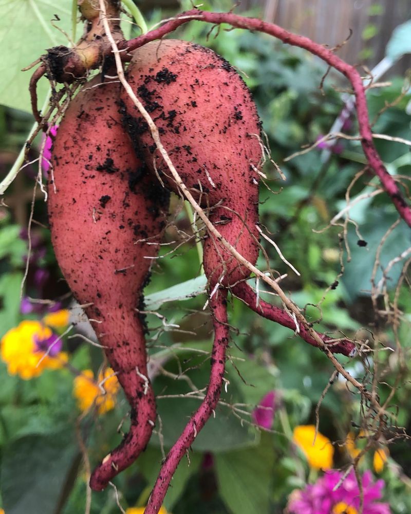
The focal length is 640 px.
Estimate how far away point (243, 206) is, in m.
0.319
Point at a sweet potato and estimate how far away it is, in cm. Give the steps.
Pixel: (211, 177)
Opposite edges: (157, 511), (189, 43)
Size in pixels = sqrt((189 - 157)^2 + (511 - 43)^2) = 469 px
Real size: about 23.0 cm
Depth = focal length * real size / size in pixels = 640 * 23.0 / 469 = 31.4 cm
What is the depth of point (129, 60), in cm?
32.5
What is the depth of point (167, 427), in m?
0.413
